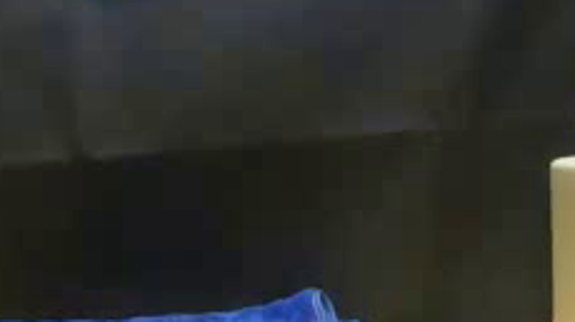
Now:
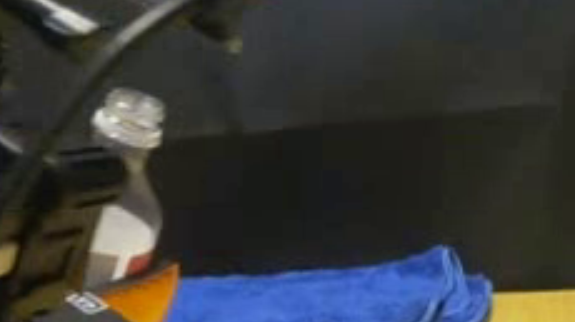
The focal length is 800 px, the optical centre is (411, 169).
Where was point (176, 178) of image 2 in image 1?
[6, 208]
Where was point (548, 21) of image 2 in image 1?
[429, 38]
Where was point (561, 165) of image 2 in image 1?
[439, 198]
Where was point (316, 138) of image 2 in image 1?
[168, 165]
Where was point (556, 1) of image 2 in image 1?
[438, 16]
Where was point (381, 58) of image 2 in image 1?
[242, 76]
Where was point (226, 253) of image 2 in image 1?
[66, 295]
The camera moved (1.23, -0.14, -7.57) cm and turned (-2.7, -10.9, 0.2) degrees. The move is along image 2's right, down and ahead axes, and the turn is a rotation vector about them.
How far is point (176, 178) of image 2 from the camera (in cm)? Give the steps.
Match in image 1: (6, 208)
Lens distortion: too large to triangulate
Depth by eye ≈ 75.9 cm
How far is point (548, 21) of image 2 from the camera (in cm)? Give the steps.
Match in image 1: (429, 38)
Lens distortion: too large to triangulate
Depth by eye ≈ 70.9 cm
